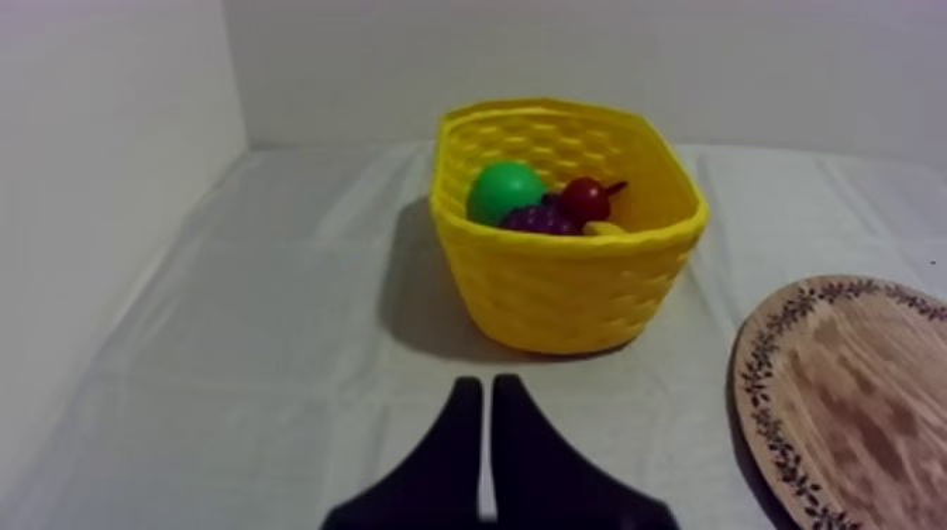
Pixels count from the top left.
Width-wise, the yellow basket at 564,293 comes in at 0.169m.
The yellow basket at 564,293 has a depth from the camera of 0.341m.
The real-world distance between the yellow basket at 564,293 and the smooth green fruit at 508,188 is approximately 0.154m.
